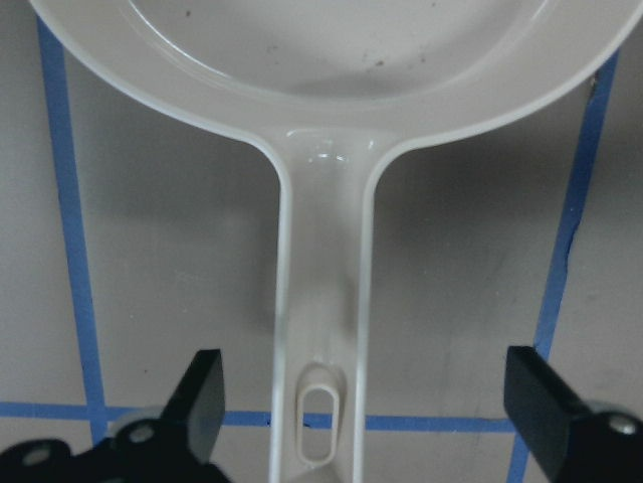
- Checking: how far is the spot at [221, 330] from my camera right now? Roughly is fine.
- 24 centimetres
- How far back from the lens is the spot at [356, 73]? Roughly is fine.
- 20 centimetres
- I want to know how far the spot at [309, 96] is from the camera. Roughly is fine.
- 20 centimetres
